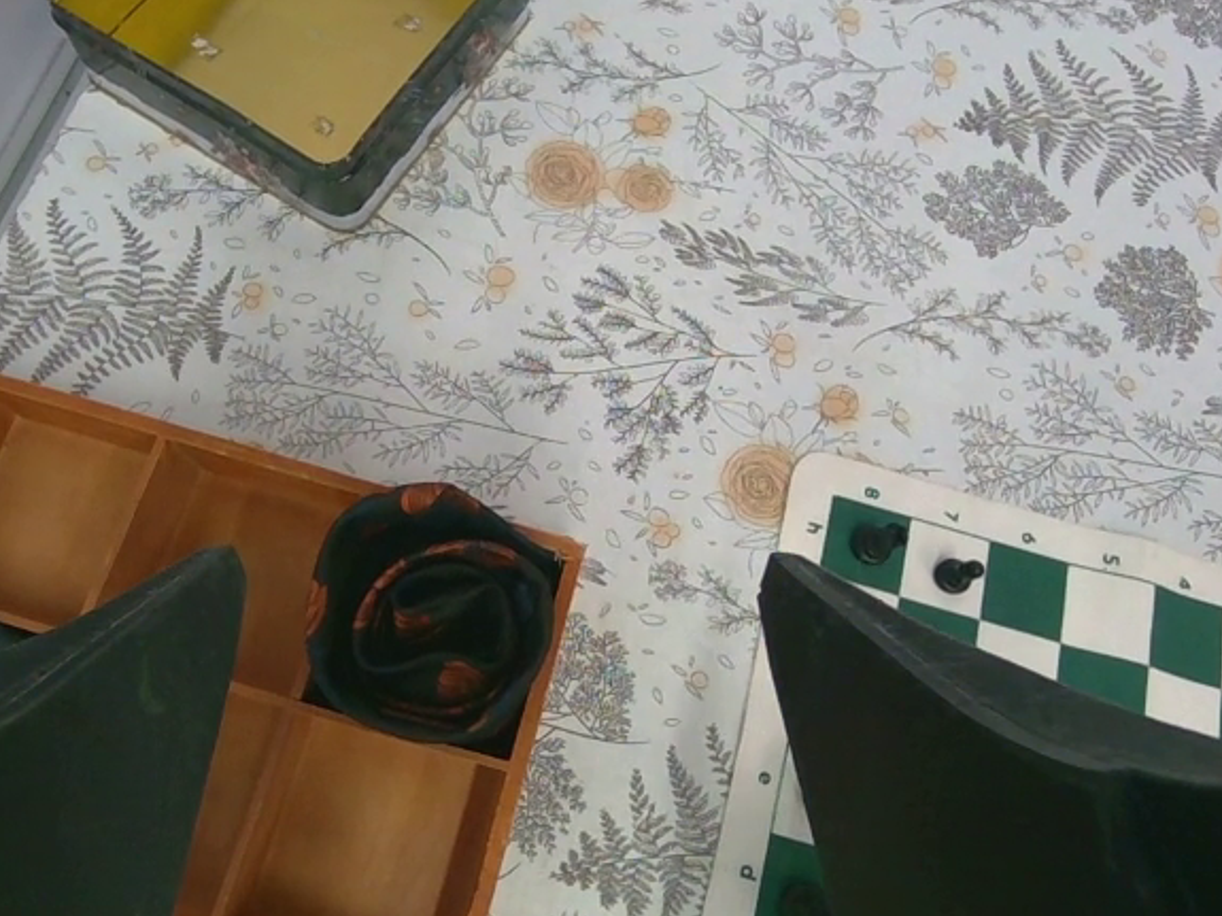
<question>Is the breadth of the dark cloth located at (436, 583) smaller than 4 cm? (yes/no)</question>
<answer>no</answer>
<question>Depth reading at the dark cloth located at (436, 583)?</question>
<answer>34.0 cm</answer>
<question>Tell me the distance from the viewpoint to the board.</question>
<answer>40.3 cm</answer>
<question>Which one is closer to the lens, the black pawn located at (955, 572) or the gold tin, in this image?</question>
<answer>the black pawn</answer>
